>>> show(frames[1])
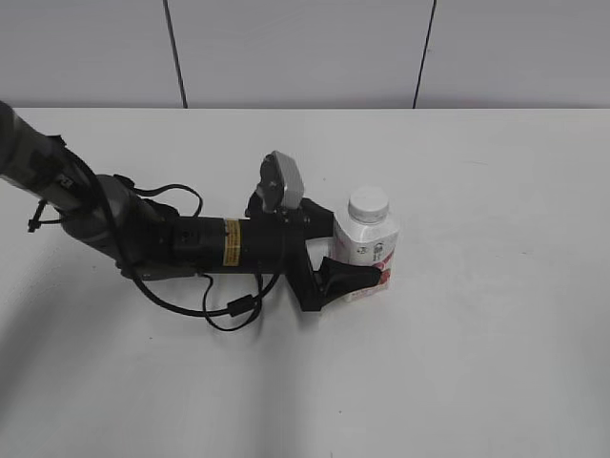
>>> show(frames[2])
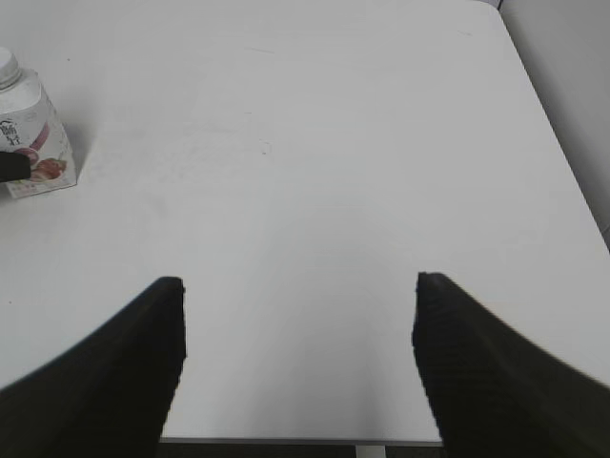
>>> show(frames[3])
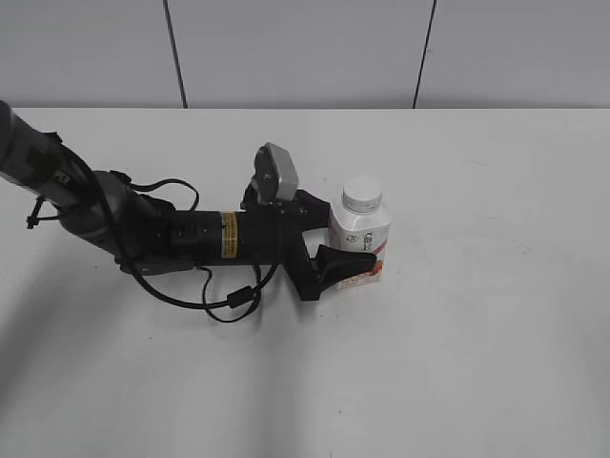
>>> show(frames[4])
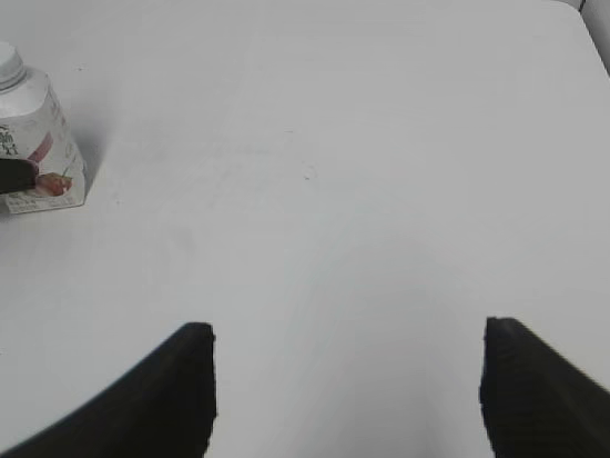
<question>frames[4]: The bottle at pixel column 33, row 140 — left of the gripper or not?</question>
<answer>Yes.</answer>
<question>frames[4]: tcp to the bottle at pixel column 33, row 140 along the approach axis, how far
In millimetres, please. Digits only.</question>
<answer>309</answer>
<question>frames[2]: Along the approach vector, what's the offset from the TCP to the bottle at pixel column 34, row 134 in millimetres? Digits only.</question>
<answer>310</answer>
